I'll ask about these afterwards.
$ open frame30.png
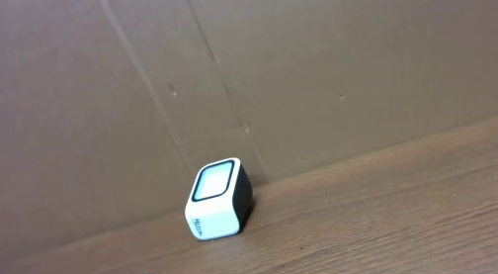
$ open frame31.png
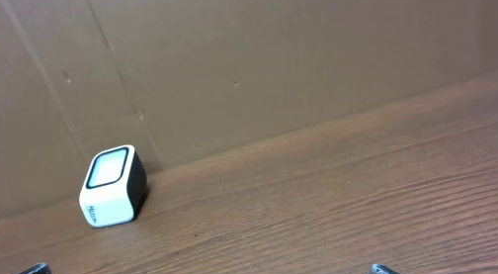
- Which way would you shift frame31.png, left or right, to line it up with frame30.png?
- Right.
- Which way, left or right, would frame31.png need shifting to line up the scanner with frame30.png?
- Right.
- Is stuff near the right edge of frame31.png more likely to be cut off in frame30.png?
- Yes.
